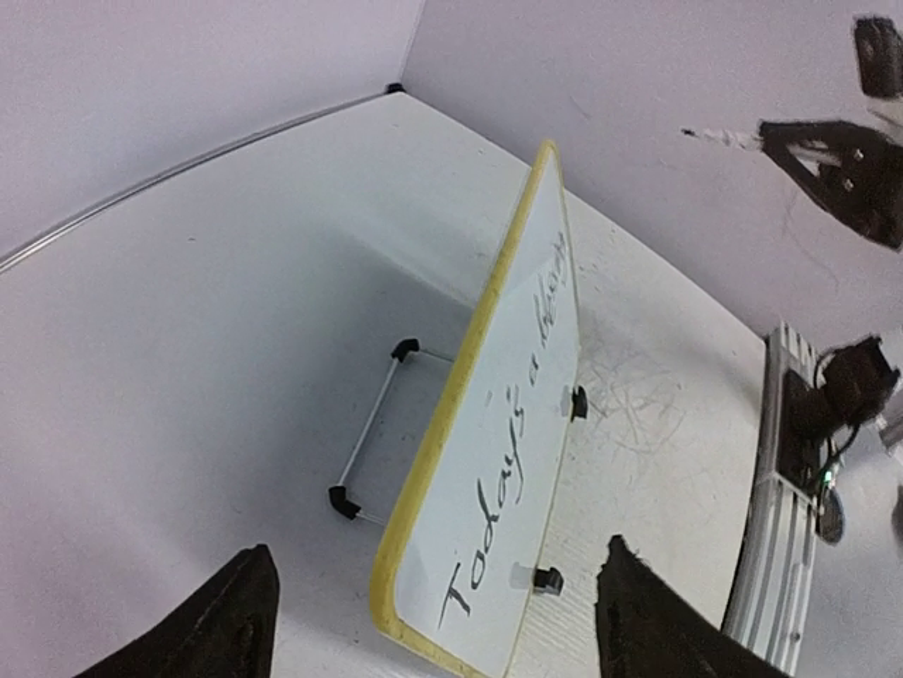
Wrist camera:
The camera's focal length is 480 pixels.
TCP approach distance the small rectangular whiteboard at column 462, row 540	4.9 cm
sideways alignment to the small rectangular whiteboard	right by 0.7 cm
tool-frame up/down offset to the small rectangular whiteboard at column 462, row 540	down by 4.8 cm
